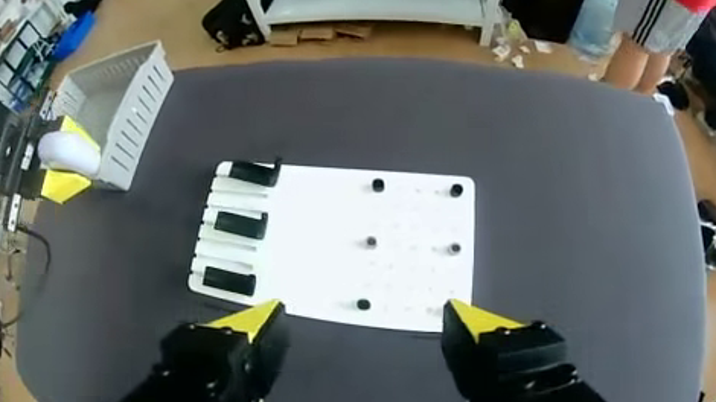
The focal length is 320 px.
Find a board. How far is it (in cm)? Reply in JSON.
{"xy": [407, 245], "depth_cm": 30.9}
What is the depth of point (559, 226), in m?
0.31
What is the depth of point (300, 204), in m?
0.34
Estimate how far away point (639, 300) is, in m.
0.26
